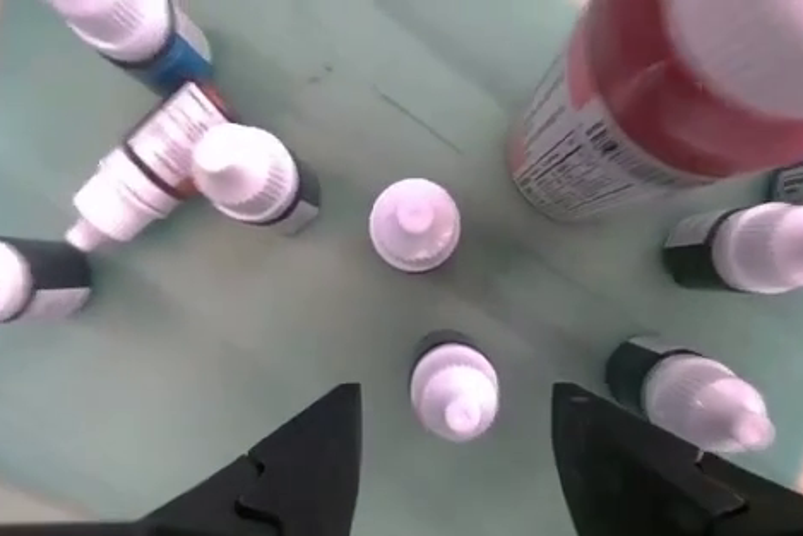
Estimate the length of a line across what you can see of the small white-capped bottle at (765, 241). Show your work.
Real size ~ 1.7 cm
Edges: (765, 204), (765, 293)
Size in the image = 293 - 204 = 89 px
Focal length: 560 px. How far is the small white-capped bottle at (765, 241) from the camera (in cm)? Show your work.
Distance from the camera = focal length * real size / size in the image = 560 * 1.7 / 89 = 10.7 cm
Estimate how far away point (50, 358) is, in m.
0.14
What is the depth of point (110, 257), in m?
0.14
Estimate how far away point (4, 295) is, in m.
0.11
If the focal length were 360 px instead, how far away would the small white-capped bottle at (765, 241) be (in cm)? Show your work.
Distance from the camera = focal length * real size / size in the image = 360 * 1.7 / 89 = 6.9 cm
